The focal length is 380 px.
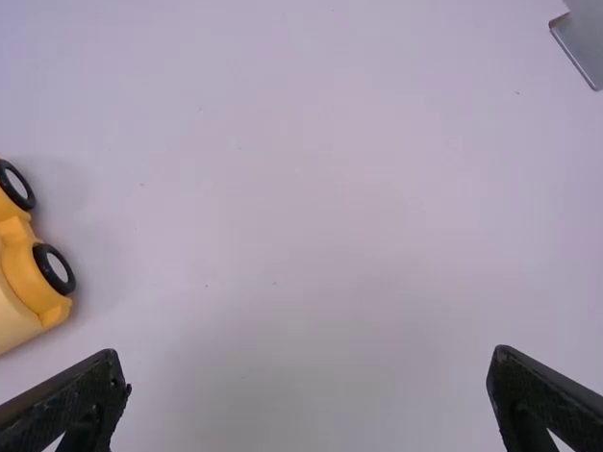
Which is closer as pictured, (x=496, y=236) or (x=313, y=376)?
(x=313, y=376)

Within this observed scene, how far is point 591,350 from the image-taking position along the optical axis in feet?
0.73

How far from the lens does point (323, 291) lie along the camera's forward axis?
20.7 cm

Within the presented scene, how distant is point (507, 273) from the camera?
0.744 feet

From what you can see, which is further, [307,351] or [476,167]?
[476,167]

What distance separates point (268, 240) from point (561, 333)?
0.18 meters

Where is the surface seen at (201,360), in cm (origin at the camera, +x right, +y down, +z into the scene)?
(-5.1, 6.8, 18.9)

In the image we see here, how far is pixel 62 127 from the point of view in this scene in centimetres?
21.1

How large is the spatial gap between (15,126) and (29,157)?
2.0cm

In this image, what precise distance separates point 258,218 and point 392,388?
0.12 meters

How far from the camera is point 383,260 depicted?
21.7 cm

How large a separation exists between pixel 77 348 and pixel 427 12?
307 mm

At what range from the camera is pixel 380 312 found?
0.686 feet

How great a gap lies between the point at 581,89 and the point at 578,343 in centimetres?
18.3

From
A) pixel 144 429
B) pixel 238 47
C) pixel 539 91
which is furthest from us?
pixel 539 91

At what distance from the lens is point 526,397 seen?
0.255 ft

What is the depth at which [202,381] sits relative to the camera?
0.19 metres

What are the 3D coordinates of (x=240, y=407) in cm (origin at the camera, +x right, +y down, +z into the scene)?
(-3.0, 9.1, 18.6)

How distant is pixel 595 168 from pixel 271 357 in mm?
253

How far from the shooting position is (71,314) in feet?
0.61

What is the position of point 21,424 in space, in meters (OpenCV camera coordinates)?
(-0.047, 0.034, 0.063)

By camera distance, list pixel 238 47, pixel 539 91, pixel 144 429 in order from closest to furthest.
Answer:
pixel 144 429 → pixel 238 47 → pixel 539 91

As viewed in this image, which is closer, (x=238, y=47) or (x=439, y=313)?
(x=439, y=313)
